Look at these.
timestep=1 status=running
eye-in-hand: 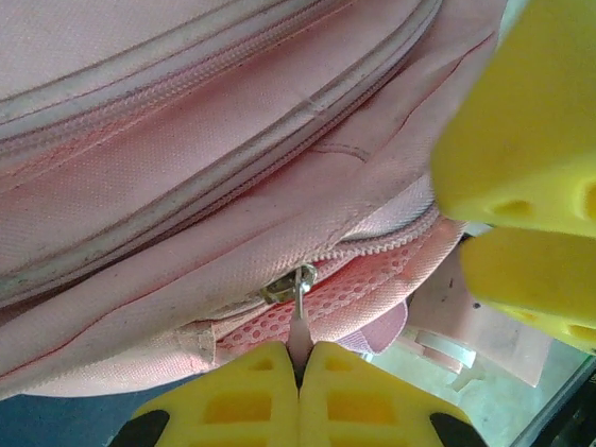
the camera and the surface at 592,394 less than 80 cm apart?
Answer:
yes
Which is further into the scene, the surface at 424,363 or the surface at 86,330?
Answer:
surface at 424,363
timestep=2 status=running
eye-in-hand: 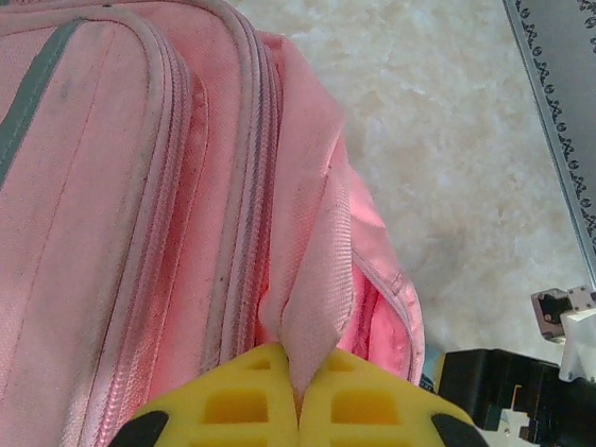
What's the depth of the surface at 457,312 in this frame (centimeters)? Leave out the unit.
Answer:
47.2
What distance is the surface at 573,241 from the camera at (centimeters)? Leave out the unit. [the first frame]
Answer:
9.6
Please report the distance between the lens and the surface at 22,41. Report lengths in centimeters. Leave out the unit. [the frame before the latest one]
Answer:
7.7
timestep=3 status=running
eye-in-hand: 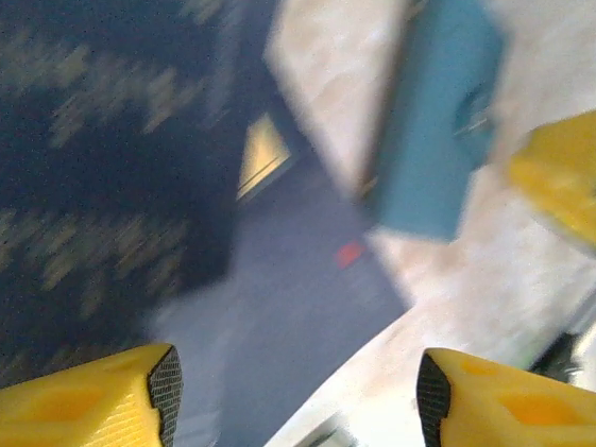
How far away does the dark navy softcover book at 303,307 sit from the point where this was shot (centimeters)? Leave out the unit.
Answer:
13.8
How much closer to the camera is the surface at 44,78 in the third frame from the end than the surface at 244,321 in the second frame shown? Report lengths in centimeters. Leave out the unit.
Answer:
3.3
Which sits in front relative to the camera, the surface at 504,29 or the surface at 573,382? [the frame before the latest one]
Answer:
surface at 573,382
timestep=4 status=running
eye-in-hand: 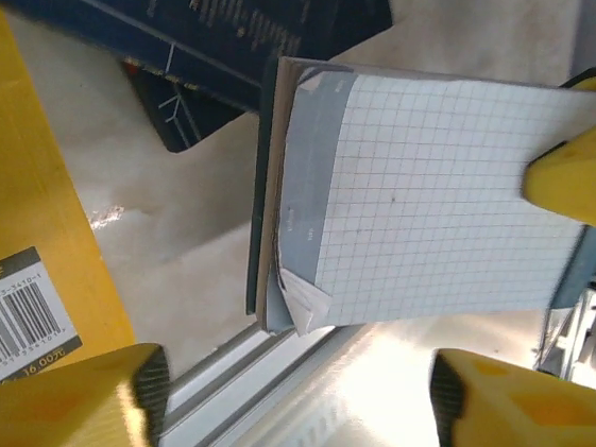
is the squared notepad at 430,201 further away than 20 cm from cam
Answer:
no
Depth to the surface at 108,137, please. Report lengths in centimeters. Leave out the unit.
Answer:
14.0
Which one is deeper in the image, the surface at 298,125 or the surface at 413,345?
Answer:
surface at 413,345
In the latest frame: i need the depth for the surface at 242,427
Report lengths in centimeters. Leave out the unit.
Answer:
23.1
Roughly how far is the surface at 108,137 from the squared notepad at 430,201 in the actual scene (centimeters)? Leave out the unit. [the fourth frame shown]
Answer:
11.2
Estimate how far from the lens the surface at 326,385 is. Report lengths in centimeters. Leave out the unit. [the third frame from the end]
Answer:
7.3
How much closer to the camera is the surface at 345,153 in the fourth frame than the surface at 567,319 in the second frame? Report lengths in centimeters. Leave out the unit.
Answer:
20.9
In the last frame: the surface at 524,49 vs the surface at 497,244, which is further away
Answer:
surface at 524,49
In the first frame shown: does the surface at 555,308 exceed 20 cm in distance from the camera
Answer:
no
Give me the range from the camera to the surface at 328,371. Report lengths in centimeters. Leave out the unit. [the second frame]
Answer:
7.8
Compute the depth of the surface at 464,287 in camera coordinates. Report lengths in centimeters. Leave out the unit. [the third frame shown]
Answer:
25.2
